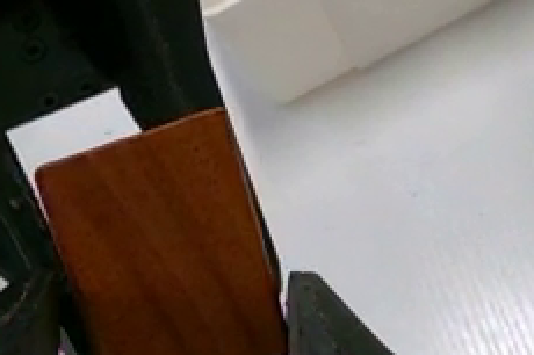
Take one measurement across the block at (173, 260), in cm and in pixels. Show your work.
Real size ≈ 3.2 cm
Endpoints: (75, 293), (258, 232)
Size in pixels = sqrt((258 - 75)^2 + (293 - 232)^2) = 193 px
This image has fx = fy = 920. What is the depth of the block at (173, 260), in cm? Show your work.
Depth = focal length * real size / size in pixels = 920 * 3.2 / 193 = 15.3 cm
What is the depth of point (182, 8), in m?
0.17
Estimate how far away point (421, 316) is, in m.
0.43
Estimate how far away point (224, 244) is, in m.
0.15
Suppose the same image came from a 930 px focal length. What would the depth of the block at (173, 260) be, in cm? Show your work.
Depth = focal length * real size / size in pixels = 930 * 3.2 / 193 = 15.4 cm
